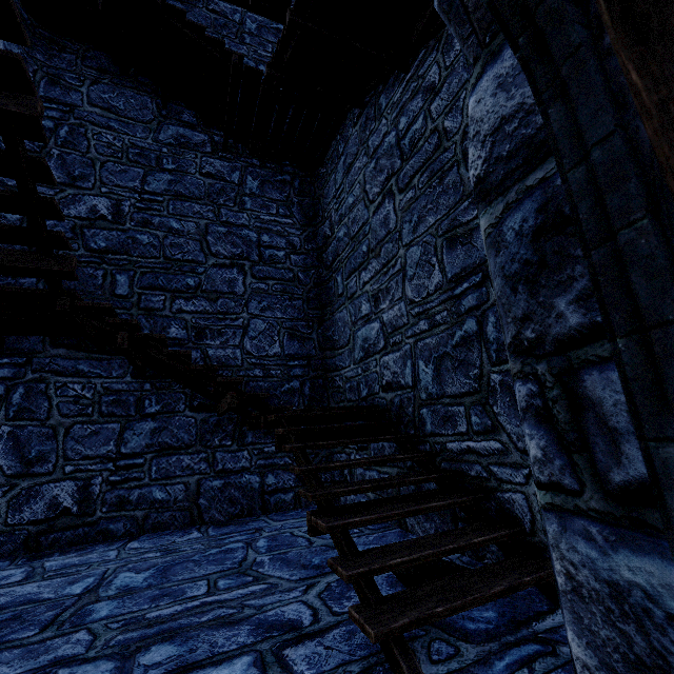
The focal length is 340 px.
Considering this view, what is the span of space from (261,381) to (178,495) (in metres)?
2.37

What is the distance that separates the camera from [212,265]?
22.9 ft

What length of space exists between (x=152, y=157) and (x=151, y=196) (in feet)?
3.13

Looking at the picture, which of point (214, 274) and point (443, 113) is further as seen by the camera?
point (214, 274)

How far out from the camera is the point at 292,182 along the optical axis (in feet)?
27.3

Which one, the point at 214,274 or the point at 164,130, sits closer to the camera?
the point at 214,274

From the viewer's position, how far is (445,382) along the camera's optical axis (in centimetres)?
392

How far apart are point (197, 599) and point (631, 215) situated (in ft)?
13.0

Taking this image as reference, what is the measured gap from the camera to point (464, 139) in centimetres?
378

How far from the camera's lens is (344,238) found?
22.2ft

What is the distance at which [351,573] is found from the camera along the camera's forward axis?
227 centimetres

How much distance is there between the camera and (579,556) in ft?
3.39

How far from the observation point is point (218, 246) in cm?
714

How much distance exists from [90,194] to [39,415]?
4.12 meters

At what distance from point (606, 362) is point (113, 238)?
7612 mm

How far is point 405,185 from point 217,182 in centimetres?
473

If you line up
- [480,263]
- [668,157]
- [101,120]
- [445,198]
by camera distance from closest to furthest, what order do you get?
1. [668,157]
2. [480,263]
3. [445,198]
4. [101,120]

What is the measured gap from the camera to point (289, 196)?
26.8ft

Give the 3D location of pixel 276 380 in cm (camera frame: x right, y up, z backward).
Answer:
(-123, -89, -684)

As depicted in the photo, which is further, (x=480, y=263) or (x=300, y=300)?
(x=300, y=300)

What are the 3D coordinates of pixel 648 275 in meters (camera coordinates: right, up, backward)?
(0.52, 0.10, -0.57)

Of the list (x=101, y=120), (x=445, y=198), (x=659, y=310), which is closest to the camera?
(x=659, y=310)

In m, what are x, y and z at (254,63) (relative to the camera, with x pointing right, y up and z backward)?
(-2.18, 7.22, -8.91)
